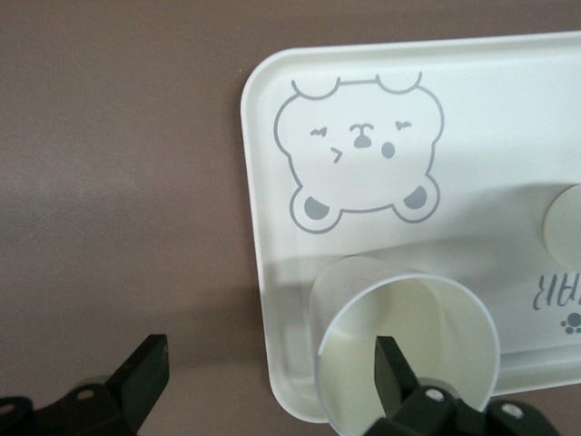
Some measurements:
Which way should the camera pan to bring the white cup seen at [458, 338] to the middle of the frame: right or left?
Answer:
Right
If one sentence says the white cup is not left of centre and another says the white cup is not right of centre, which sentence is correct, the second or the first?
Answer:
The first
